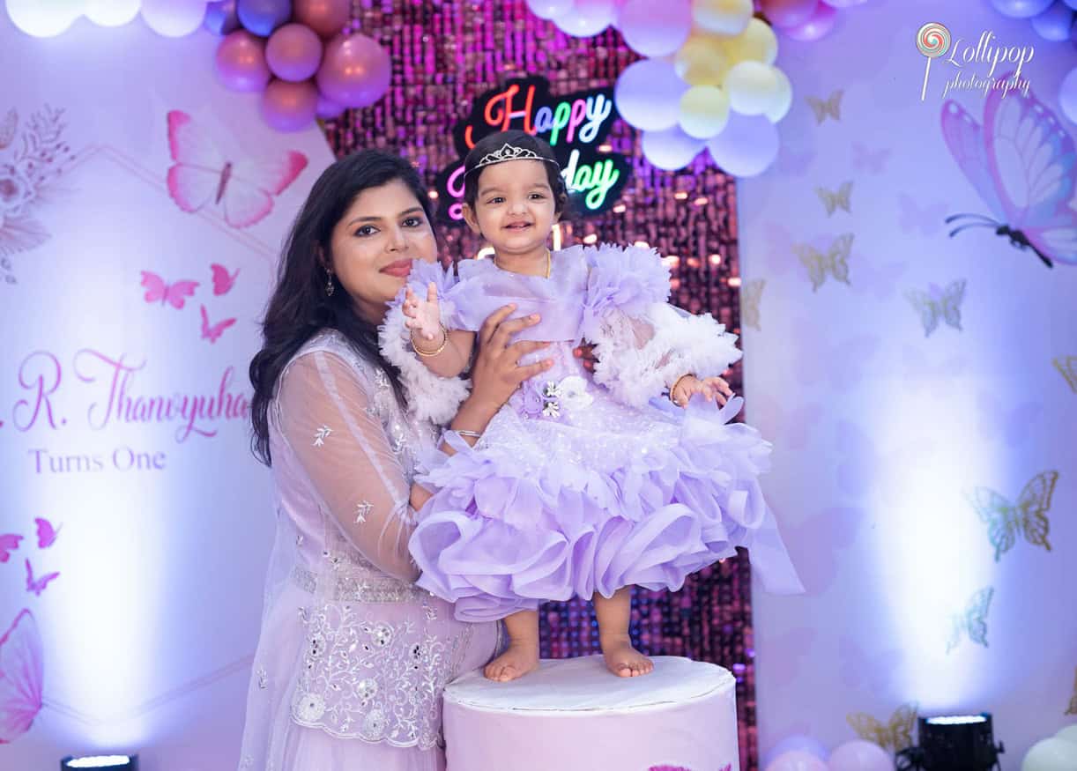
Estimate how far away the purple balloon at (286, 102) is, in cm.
402.3
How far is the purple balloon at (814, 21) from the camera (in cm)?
406.6
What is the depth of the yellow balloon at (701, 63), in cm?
378.3
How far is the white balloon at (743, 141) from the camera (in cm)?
391.0
